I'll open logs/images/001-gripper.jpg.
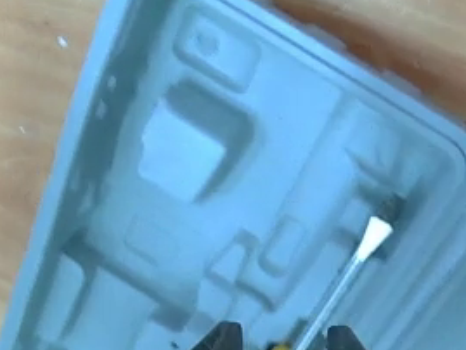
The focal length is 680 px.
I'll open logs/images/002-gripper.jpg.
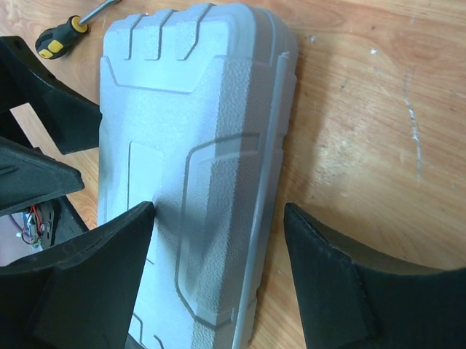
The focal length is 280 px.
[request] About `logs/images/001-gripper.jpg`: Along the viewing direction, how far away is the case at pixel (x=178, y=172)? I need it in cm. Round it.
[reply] Approx. 22 cm
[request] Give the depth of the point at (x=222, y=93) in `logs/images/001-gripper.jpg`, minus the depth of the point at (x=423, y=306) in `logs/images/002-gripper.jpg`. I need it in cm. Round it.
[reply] 17 cm
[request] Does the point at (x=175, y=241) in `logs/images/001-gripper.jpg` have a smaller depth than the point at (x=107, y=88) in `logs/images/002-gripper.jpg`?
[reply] No
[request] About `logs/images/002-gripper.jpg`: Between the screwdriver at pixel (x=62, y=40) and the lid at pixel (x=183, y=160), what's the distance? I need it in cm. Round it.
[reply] Approx. 25 cm
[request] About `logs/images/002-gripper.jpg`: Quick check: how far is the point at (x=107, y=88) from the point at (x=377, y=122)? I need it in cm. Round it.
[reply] Approx. 15 cm
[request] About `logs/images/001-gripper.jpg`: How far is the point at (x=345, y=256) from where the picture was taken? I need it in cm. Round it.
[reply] Approx. 22 cm
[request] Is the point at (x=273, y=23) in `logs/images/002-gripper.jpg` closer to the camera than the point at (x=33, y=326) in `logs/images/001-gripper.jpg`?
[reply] Yes
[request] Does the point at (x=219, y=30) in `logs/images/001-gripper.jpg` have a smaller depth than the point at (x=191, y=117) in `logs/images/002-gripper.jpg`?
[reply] No
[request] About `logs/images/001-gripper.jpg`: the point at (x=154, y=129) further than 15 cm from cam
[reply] Yes
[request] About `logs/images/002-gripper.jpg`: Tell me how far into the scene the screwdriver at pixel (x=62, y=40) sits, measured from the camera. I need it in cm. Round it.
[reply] Approx. 28 cm
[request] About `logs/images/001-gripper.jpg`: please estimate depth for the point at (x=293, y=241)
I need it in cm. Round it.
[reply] Approx. 23 cm
